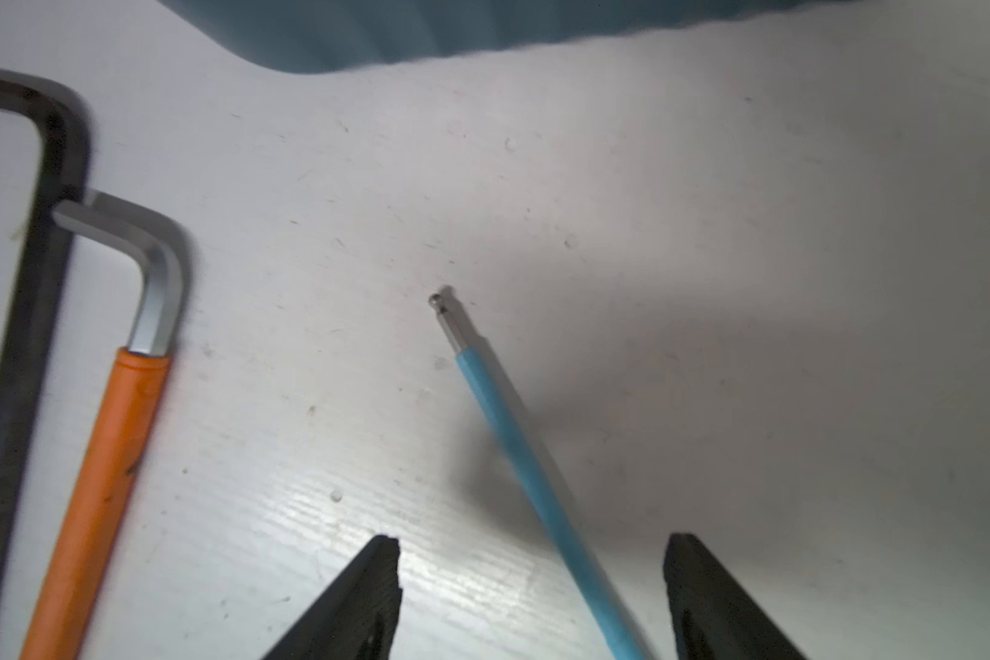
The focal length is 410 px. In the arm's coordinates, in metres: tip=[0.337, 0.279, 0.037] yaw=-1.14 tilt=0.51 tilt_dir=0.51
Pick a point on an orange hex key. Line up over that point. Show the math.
Orange hex key: pixel (134, 229)
Spot straight below the gripper: (535, 515)
Gap right in the image ≈ -0.115 m
Gap up in the image ≈ 0.075 m
Image right, in the arm's axes = (cos(yaw), sin(yaw)) = (cos(-1.14), sin(-1.14)) = (0.418, -0.909)
Image up, in the arm's axes = (-sin(yaw), cos(yaw)) = (0.909, 0.418)
Move = gap right × image right + gap up × image up = -0.115 × (0.418, -0.909) + 0.075 × (0.909, 0.418) = (0.020, 0.136) m
Target = tip + move = (0.337, 0.279) + (0.020, 0.136) = (0.357, 0.415) m
Length of the move = √(0.020² + 0.136²) = 0.137 m
Lined up already (within 0.02 m)? 0.137 ≥ 0.02, so no
